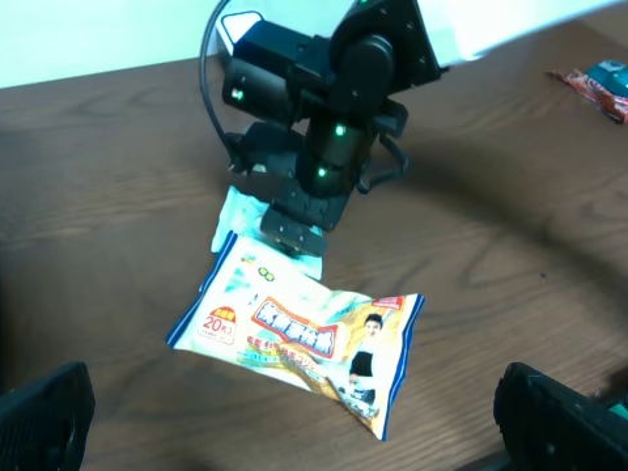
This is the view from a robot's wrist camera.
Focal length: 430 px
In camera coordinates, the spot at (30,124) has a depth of 0.59 m.
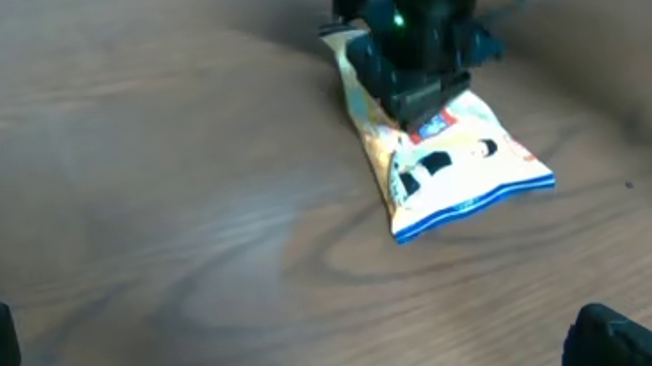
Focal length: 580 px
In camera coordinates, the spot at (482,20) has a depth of 0.62 m.
